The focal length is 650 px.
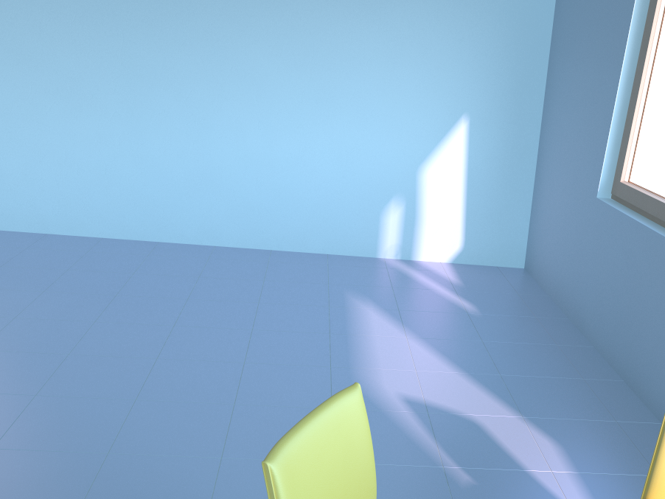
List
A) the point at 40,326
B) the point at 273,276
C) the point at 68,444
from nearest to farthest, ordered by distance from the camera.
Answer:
the point at 68,444, the point at 40,326, the point at 273,276

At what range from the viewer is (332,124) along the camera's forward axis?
4282 millimetres

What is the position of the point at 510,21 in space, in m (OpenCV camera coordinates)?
(1.14, -1.46, 4.19)

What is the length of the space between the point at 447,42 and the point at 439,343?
80.5 inches

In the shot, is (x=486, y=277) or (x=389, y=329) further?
(x=486, y=277)

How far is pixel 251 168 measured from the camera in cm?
434

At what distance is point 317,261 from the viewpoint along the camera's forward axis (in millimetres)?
4346

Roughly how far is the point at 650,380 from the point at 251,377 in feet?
5.59

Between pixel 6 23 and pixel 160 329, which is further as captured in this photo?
pixel 6 23

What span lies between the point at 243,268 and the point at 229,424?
175cm

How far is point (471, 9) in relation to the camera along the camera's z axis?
418 centimetres

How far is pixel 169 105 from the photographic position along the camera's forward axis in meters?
4.24

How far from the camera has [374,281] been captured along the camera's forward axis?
13.2ft

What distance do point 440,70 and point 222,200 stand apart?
1674 mm

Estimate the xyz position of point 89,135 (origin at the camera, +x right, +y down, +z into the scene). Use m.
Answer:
(-1.60, -0.75, 4.32)

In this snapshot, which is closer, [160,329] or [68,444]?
[68,444]

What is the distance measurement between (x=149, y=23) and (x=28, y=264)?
1664mm

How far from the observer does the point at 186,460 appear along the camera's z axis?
2238 millimetres

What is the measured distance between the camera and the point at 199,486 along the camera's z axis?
6.93ft

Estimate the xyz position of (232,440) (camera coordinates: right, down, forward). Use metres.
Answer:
(-0.36, 0.69, 2.36)

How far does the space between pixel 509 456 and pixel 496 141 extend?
2.49 metres

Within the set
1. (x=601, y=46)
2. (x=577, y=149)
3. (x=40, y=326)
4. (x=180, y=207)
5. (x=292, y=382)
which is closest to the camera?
(x=292, y=382)

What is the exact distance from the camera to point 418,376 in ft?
9.56
